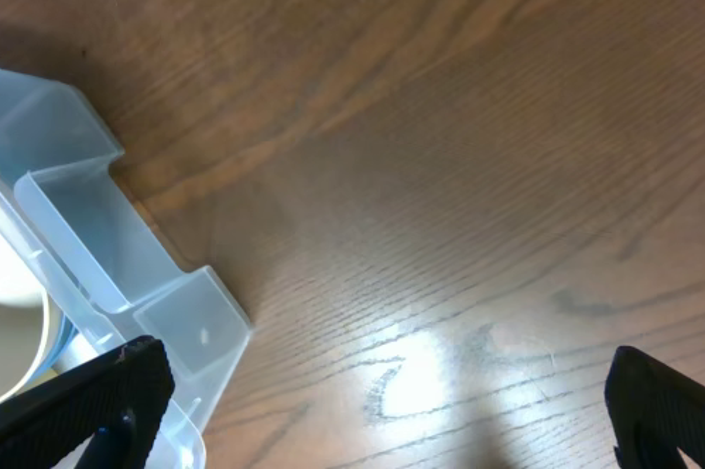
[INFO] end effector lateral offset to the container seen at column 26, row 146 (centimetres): left: 20.7
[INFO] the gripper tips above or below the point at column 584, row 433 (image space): above
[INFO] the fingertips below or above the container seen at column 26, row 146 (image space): below
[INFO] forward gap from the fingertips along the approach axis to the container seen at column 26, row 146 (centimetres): 18.2
